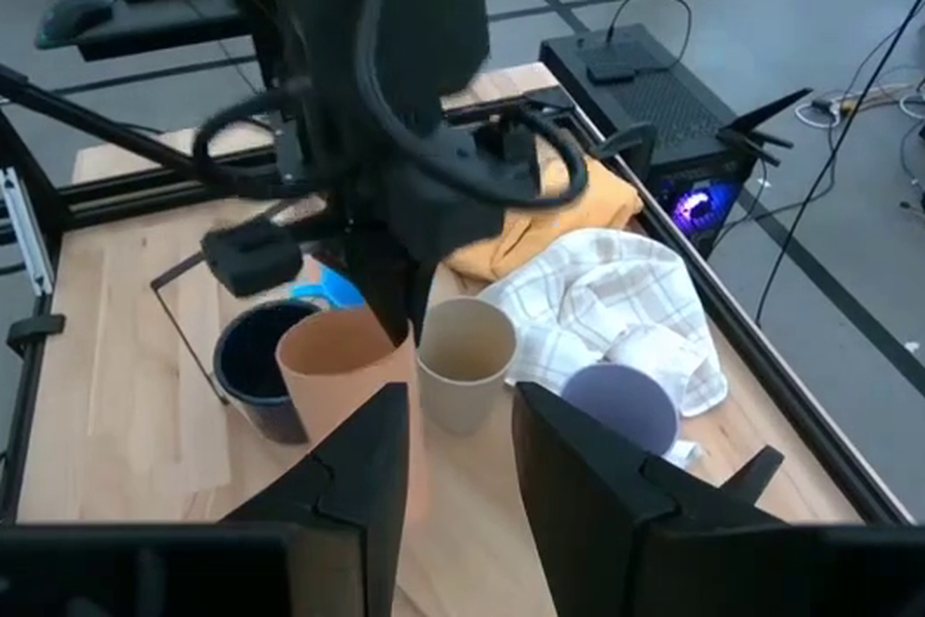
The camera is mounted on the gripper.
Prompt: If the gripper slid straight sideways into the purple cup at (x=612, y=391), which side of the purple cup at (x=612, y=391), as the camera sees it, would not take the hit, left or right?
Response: right

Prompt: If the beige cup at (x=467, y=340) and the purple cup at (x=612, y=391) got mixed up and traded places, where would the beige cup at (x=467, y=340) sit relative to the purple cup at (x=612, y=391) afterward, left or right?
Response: right

